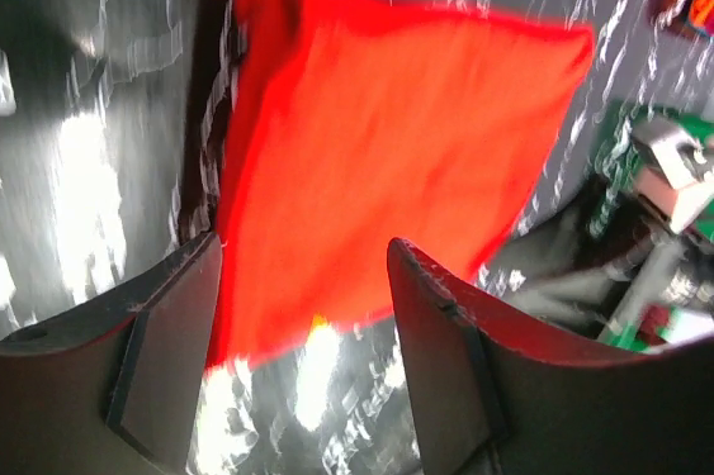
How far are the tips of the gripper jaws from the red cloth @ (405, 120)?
The fingertips are 13.0 cm from the red cloth @ (405, 120).
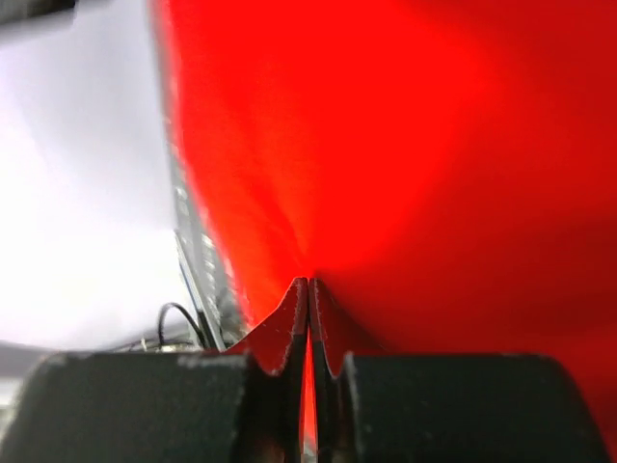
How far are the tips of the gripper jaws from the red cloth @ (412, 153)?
The fingertips are 6.6 cm from the red cloth @ (412, 153).
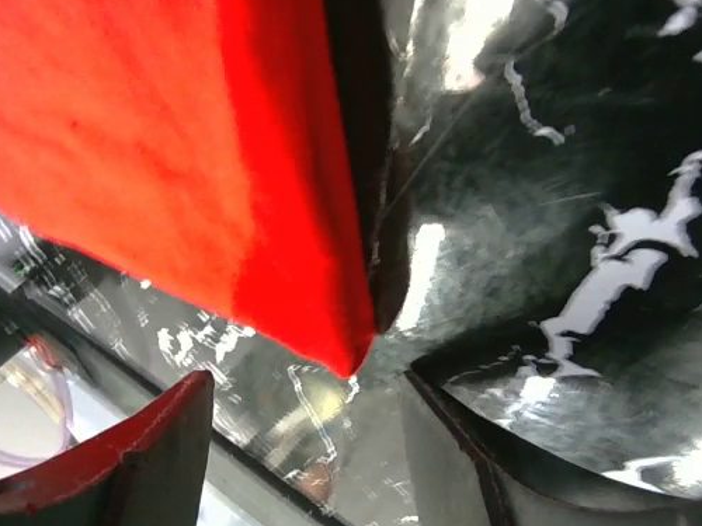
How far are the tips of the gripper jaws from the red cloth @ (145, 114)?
The fingertips are 7.7 cm from the red cloth @ (145, 114).
